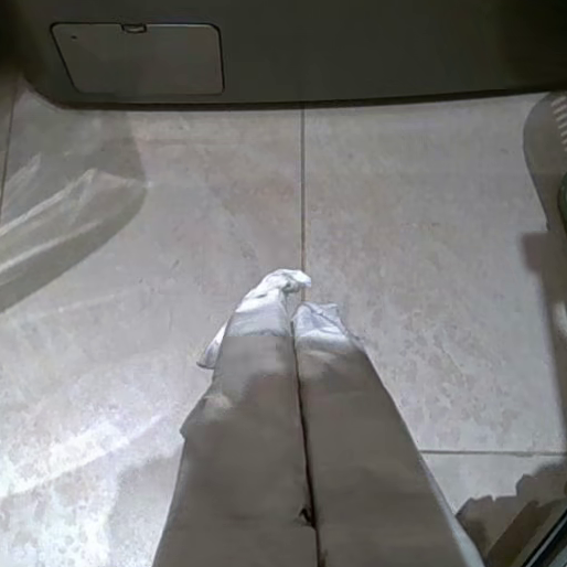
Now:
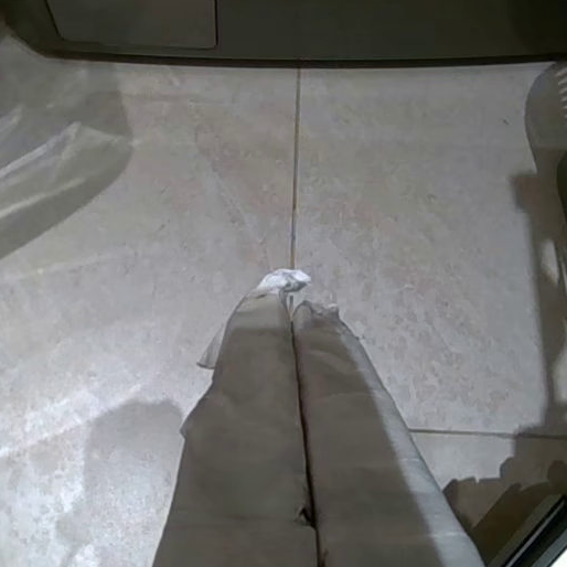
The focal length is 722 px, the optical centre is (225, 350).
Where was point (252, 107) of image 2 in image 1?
[259, 147]
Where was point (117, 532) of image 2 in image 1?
[141, 560]
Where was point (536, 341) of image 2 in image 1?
[545, 360]
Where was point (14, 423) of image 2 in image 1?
[39, 456]
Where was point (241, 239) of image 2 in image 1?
[252, 273]
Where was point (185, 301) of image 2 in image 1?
[201, 334]
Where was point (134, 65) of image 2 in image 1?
[145, 113]
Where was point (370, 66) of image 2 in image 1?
[370, 104]
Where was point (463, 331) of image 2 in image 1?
[473, 353]
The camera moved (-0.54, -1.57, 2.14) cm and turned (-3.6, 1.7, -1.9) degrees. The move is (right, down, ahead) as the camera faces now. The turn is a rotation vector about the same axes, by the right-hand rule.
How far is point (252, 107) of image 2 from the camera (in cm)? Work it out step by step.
Same point in image 1: (259, 147)
Lens distortion: small
With the camera's turn undone = (259, 147) rotated by (3.6, -1.7, 1.9) degrees = (246, 98)
Parallax in y = 98 − 107 = -9 px, too small to triangulate
Estimated depth ≈ 76.4 cm
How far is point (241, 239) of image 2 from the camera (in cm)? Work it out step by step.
Same point in image 1: (252, 273)
Lens distortion: small
With the camera's turn undone = (252, 273) rotated by (3.6, -1.7, 1.9) degrees = (234, 227)
Parallax in y = 227 − 239 = -12 px
Pixels from centre = 227 − 350 = -123 px
Depth = (focal length × move down − pixels from centre × move ahead) ÷ parallax = (722 × (-1.57) − (-123) × 2.14) ÷ (-12) = (-1133.54 − (-263.22)) ÷ (-12) = -870.32 ÷ (-12) = 72.5 cm
